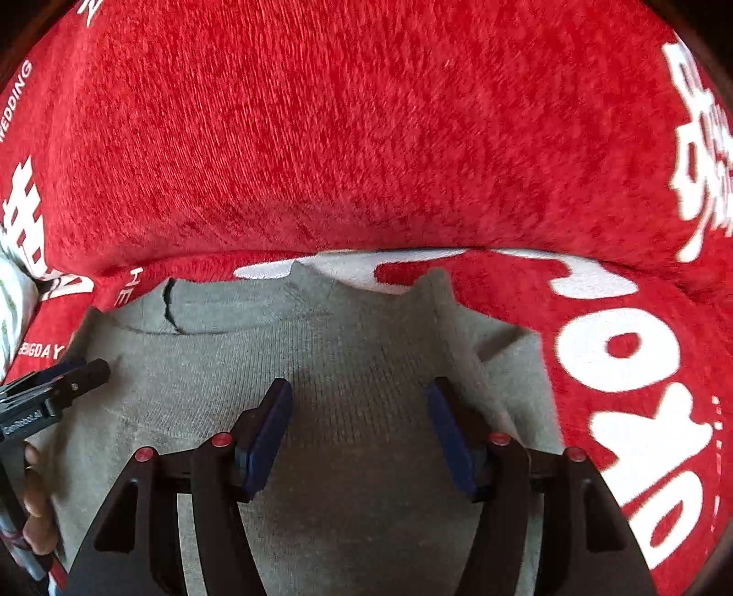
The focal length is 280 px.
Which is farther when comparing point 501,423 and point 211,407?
point 211,407

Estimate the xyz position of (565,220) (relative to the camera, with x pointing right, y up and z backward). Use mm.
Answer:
(118, 53, -124)

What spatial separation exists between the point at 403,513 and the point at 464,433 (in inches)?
1.80

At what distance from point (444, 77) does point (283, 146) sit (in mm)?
78

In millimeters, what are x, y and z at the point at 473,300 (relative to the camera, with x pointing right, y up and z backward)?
(72, 8, -168)

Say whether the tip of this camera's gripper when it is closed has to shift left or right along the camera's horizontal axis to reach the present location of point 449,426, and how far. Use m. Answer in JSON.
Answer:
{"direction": "right", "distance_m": 0.028}

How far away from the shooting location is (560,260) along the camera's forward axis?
7.18 inches

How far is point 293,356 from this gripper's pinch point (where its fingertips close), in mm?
40

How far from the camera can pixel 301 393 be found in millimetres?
127

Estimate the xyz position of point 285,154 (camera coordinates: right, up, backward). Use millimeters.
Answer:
(-35, 74, -114)

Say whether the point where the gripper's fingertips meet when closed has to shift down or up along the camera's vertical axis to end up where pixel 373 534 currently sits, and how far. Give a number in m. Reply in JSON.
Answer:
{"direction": "down", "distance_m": 0.049}

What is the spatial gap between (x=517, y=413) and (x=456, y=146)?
0.117 meters

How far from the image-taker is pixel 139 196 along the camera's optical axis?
13.3 cm

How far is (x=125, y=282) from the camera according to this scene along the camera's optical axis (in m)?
0.257

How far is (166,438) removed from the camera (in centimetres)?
11.7

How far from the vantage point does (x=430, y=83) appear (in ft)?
0.273

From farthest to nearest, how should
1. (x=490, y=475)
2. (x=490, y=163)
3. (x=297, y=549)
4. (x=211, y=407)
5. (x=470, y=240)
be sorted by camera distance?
(x=470, y=240) > (x=211, y=407) > (x=490, y=163) > (x=297, y=549) > (x=490, y=475)

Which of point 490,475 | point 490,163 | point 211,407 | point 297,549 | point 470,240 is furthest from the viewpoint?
point 470,240

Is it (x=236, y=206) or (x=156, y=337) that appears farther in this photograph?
(x=156, y=337)

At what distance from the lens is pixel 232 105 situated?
3.78 inches

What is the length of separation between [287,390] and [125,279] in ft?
1.024

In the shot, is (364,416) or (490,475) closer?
(490,475)

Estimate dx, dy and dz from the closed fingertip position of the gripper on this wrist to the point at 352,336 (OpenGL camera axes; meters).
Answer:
(-0.004, 0.025, -0.012)

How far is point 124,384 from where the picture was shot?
0.144 metres

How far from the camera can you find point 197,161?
0.386 feet

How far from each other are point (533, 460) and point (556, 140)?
0.432 feet

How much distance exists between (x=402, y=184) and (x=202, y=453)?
0.134 m
